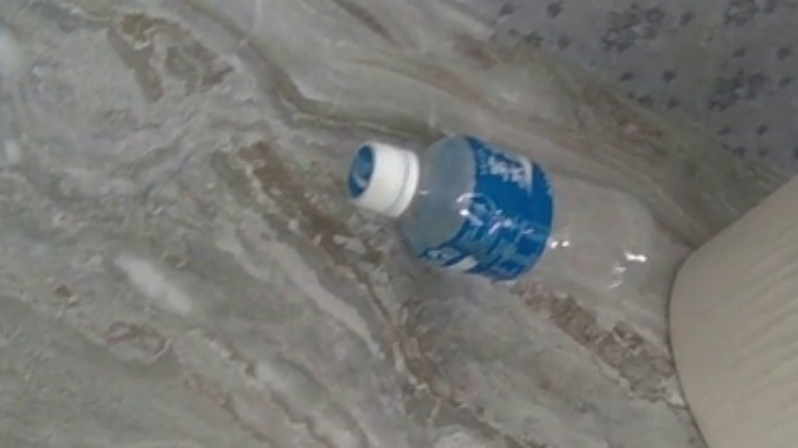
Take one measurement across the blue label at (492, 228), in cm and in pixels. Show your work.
True size ≈ 5.9 cm
Edge pixels: (474, 273), (521, 157)
Size in the image = √((521 − 474)² + (273 − 157)²) = 125 px
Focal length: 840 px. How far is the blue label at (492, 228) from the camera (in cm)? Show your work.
Depth = focal length × true size / size in the image = 840 × 5.9 / 125 = 39.6 cm
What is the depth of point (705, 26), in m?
0.600
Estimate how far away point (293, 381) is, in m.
0.341
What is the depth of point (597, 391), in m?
0.454
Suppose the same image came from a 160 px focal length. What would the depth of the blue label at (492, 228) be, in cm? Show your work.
Depth = focal length × true size / size in the image = 160 × 5.9 / 125 = 7.6 cm
